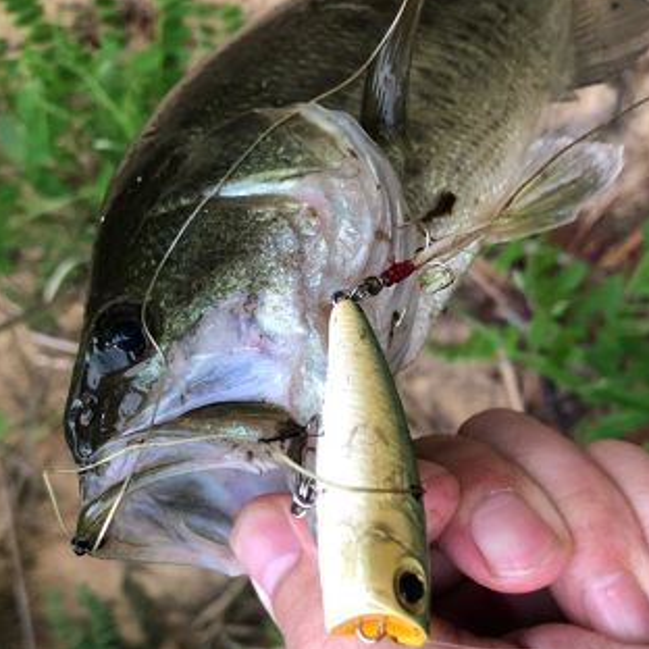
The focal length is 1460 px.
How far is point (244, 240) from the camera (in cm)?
34.4
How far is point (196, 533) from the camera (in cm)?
35.4
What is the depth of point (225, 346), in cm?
33.4
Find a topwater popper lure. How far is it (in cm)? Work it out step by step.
Location: (367, 494)
Edges: (350, 298), (383, 635)
Span in the image = √((383 - 350)² + (635 - 298)²) = 339 px
True span ≈ 6.3 cm
Distance = focal length × true span / span in the image = 1460 × 6.3 / 339 = 27.1 cm
